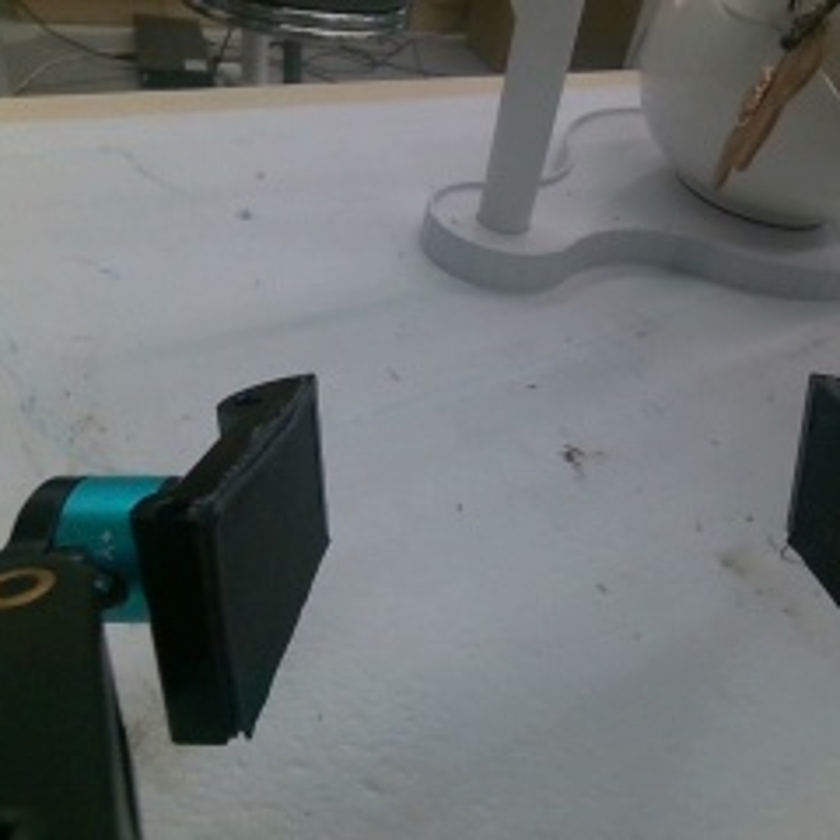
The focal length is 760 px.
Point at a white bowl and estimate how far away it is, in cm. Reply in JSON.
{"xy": [782, 120], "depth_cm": 28.6}
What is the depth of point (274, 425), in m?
0.090
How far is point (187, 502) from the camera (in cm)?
7.4
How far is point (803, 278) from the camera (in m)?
0.314
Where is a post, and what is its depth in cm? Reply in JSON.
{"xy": [533, 106], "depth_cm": 25.6}
